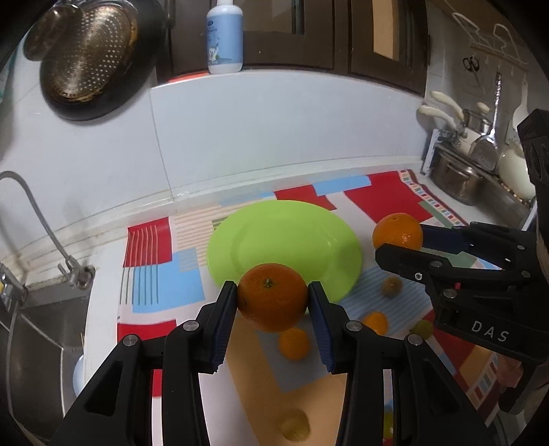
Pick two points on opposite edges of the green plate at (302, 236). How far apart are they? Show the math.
Real size ≈ 22.0 cm
Opposite edges: (211, 236), (362, 258)
Size in pixels = √((362 - 211)² + (258 - 236)²) = 153 px
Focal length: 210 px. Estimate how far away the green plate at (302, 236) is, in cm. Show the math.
Distance from the camera = focal length · real size / size in pixels = 210 · 22.0 / 153 = 30.2 cm
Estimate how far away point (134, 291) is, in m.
0.241
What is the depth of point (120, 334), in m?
0.184
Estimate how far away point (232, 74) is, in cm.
25.6
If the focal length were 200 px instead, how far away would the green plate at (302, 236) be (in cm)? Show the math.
Distance from the camera = focal length · real size / size in pixels = 200 · 22.0 / 153 = 28.8 cm
